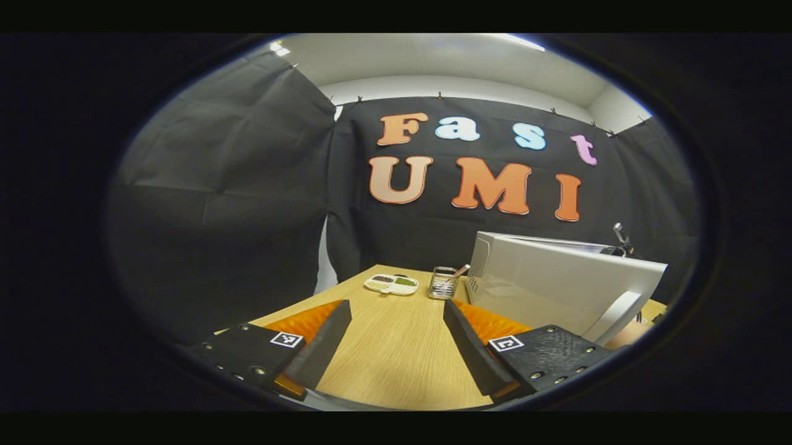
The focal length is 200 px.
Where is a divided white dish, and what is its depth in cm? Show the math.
Pixel: (391, 283)
Edges: (364, 281), (417, 287)
Size in the image = sqrt((417 - 364)^2 + (287 - 281)^2) = 53 px
Physical size ≈ 17.4 cm
Distance = focal length * physical size / size in the image = 200 * 17.4 / 53 = 65.7 cm
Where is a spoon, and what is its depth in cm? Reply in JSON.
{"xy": [463, 271], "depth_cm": 48.2}
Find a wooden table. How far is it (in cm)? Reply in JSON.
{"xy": [389, 353], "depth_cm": 27.0}
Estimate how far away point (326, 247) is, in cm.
112.7
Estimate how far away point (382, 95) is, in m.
1.08
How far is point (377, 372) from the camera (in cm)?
21.4
